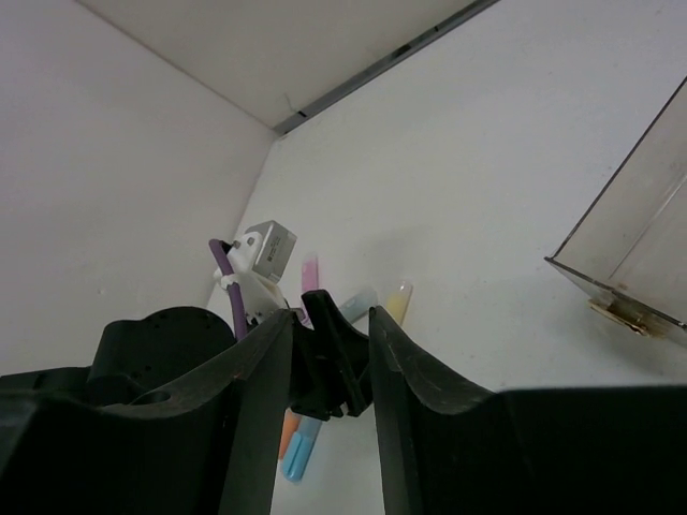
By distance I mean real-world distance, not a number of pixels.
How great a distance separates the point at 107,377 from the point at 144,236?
65.3 centimetres

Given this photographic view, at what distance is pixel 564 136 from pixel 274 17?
1.763ft

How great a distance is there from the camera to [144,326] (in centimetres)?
22.1

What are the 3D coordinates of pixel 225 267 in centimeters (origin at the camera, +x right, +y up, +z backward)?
(-8.2, -0.5, -29.2)

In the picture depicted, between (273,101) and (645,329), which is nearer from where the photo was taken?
(645,329)

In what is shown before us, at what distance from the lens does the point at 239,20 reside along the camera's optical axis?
27.94 inches

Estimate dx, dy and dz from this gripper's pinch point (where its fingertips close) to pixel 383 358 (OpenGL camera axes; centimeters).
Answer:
(1.4, -0.3, 5.2)

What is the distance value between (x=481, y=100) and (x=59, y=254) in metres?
0.69

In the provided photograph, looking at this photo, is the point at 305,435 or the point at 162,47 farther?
the point at 162,47

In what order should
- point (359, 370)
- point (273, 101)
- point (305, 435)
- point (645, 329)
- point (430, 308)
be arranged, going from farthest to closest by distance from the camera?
point (273, 101) > point (305, 435) > point (430, 308) > point (359, 370) > point (645, 329)

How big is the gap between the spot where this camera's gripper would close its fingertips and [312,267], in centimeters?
41.9

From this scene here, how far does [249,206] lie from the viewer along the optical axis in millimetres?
893

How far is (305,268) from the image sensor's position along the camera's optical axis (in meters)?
0.58

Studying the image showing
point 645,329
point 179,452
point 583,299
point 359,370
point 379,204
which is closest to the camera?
point 179,452

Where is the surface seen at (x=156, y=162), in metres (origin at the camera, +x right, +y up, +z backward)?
(-0.364, 0.188, -0.810)

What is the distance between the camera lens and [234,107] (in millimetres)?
917

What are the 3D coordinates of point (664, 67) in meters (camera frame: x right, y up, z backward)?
(0.238, 0.144, -0.313)

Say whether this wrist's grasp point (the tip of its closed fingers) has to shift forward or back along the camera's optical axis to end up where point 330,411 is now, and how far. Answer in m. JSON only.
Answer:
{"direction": "forward", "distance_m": 0.161}

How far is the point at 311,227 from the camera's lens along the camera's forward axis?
0.63 metres

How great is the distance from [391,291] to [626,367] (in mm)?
224

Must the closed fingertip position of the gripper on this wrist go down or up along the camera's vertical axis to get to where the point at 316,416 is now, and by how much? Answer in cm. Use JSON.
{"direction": "down", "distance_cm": 9.9}

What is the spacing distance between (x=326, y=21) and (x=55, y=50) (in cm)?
47.1

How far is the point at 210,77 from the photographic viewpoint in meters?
0.86

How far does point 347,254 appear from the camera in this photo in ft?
1.72

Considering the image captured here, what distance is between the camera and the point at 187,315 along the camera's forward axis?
233 millimetres

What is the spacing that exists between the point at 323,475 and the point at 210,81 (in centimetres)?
78.4

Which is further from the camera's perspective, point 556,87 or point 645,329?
point 556,87
